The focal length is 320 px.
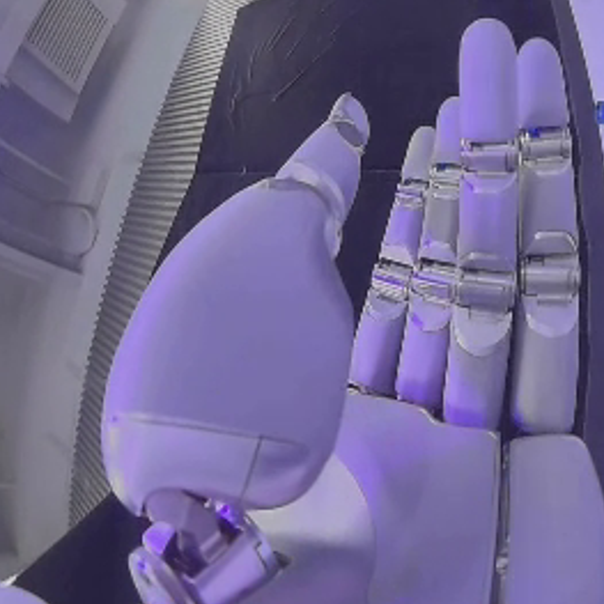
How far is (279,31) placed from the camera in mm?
1054

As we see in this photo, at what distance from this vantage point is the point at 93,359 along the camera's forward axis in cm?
159.4

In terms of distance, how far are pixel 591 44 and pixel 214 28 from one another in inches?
70.73

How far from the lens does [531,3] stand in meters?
0.528

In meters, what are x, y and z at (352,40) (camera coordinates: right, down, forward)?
(0.158, -0.689, 0.863)

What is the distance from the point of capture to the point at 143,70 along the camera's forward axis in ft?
5.633

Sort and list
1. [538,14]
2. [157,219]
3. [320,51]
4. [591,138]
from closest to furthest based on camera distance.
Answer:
[591,138]
[538,14]
[320,51]
[157,219]

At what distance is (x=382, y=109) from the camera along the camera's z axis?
0.780 m

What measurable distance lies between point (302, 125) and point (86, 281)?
1.520 meters

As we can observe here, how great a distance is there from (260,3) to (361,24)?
2.009ft

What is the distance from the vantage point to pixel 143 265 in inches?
55.88

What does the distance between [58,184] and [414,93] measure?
2.097m

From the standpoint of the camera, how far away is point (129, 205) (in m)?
1.584

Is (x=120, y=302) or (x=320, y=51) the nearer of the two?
(x=320, y=51)

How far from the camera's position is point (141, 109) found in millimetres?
1696

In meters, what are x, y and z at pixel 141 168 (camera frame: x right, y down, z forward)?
(-0.926, -0.560, 1.579)

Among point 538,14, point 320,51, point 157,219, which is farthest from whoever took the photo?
point 157,219

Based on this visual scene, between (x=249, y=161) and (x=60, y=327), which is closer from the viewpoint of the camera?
(x=249, y=161)

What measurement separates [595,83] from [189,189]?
4.208 feet

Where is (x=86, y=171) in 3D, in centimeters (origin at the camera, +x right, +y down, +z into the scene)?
(-139.5, -58.5, 166.3)

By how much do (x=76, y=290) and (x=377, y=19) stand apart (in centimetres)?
195.2

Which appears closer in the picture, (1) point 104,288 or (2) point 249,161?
(2) point 249,161

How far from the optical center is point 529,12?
53.2cm
